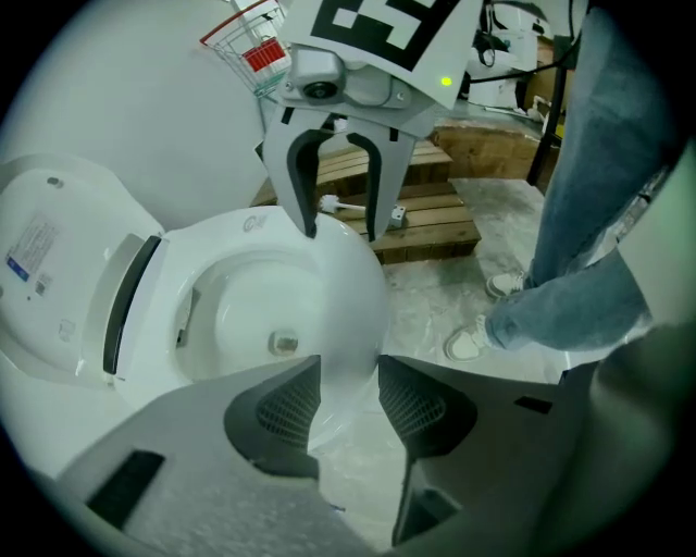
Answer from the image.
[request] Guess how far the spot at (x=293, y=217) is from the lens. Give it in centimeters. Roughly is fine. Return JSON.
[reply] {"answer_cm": 14}
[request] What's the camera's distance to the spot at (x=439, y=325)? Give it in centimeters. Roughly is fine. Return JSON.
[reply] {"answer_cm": 48}
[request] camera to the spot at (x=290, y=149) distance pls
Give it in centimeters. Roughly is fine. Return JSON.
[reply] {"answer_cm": 10}
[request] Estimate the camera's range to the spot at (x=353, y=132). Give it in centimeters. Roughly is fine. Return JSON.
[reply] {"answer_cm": 9}
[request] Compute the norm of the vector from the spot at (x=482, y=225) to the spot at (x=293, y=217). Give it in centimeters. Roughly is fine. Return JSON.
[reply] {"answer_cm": 81}
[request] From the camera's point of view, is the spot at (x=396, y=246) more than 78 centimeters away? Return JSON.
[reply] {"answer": false}
